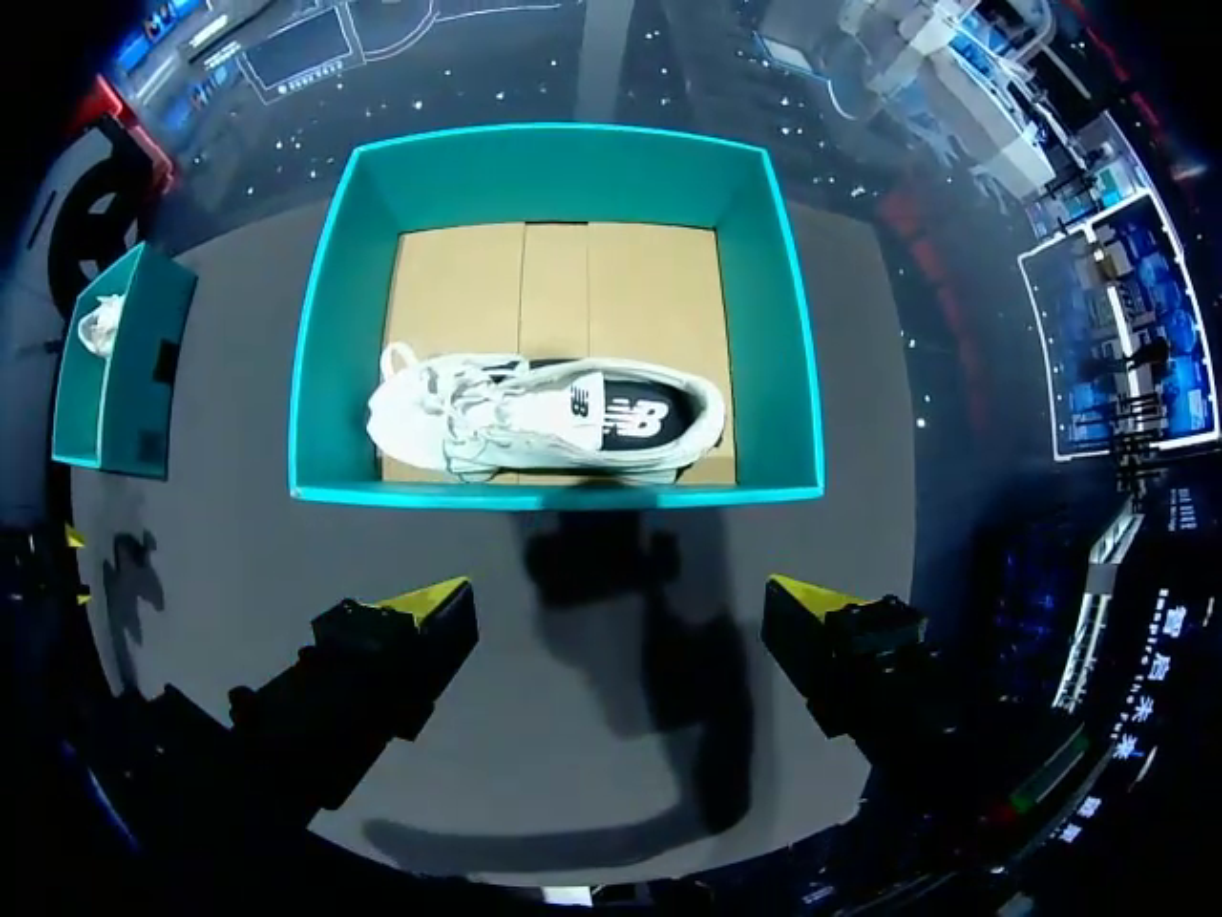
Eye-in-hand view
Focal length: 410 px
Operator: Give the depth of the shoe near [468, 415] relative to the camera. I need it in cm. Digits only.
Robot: 26.9
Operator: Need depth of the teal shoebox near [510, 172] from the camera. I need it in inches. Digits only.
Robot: 11.9
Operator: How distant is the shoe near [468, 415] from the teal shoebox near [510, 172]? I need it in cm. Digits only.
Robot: 22.9
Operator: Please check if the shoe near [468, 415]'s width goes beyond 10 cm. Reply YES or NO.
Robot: NO
